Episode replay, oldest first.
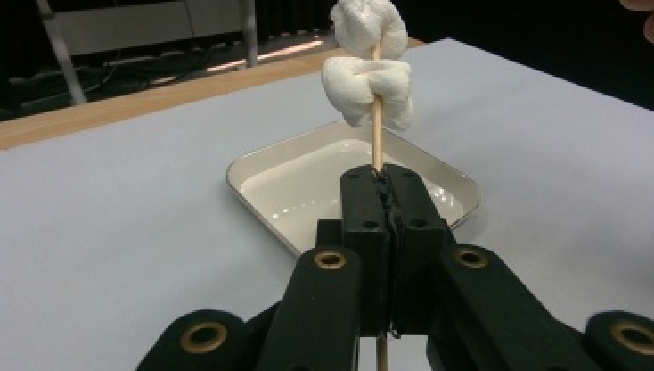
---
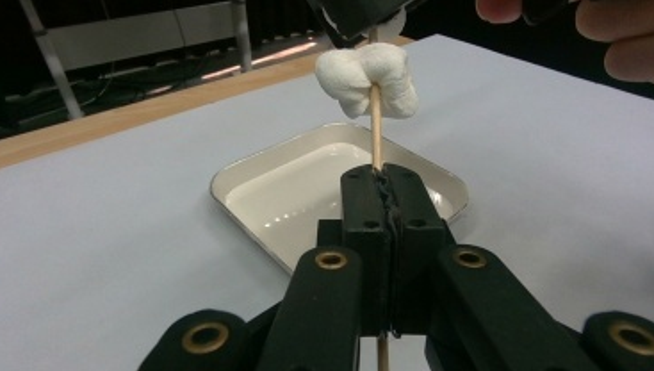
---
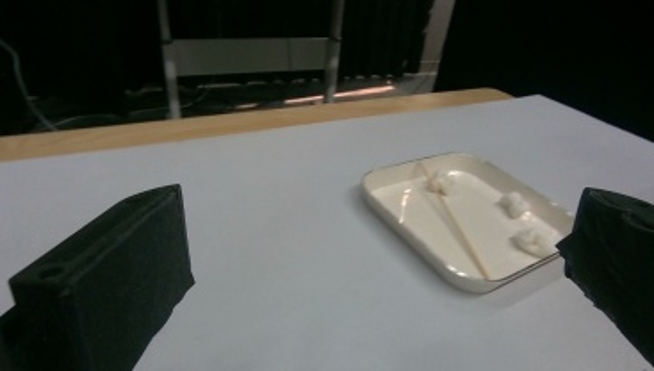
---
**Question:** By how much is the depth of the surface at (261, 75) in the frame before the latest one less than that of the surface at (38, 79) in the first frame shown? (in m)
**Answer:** 1.249 m

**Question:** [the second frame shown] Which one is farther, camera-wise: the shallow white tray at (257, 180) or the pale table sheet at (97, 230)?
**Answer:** the shallow white tray

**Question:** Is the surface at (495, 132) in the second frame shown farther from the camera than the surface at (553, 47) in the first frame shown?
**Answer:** no

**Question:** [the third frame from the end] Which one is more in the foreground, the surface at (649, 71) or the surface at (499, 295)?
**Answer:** the surface at (499, 295)

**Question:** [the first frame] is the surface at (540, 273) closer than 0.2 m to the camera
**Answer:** no

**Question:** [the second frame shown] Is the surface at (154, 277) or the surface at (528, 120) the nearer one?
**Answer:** the surface at (154, 277)

